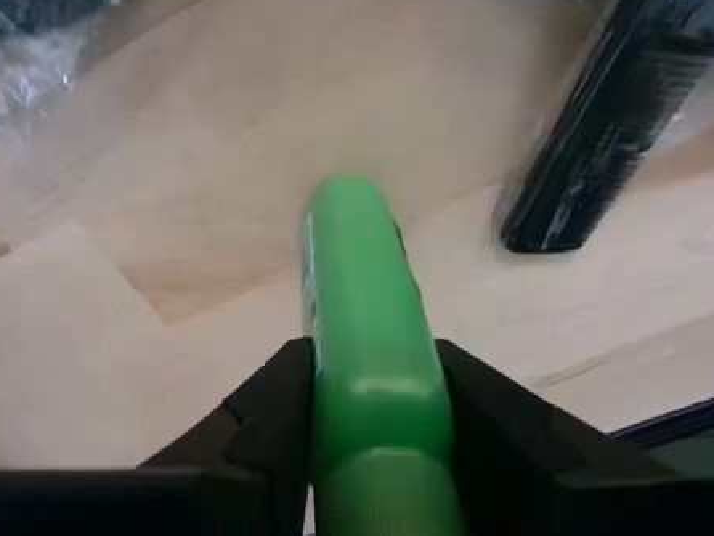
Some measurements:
I need to know if the point at (252, 106) is closer than 20 centimetres to the camera.
=> yes
Of the two, the point at (397, 29) and the point at (95, 402), which one is farther back?
=> the point at (95, 402)
Range to the point at (522, 93) (centimeters)? A rough figure will do. Spell it out.
=> fourteen centimetres
Pick the nearer of the point at (477, 53) and the point at (483, 381).
=> the point at (483, 381)
Determine the distance from the point at (477, 53) to the point at (95, 402). (Unit: centimeters) A rough figure will do. Spell it out.
=> seventeen centimetres
From the camera, how far is the point at (363, 217) (centimeters)? A rough figure will do. Spell it out.
=> twelve centimetres
Checking: how far is the point at (252, 106) from the point at (397, 29) (centimeters)? A rough figure will do. Spell it out.
=> four centimetres
